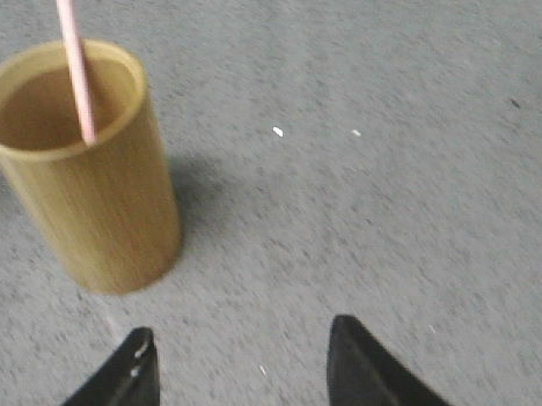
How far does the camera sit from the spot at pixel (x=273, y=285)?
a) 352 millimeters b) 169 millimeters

a) 352 millimeters

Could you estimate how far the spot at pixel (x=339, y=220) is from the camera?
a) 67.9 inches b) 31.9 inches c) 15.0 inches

c) 15.0 inches

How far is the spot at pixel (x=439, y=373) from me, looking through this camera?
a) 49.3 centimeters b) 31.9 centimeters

b) 31.9 centimeters

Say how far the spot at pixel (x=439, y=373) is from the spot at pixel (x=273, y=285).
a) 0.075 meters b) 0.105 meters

b) 0.105 meters

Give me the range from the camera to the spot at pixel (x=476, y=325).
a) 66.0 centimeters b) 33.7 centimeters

b) 33.7 centimeters

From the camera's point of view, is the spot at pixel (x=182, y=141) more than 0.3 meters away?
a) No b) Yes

b) Yes

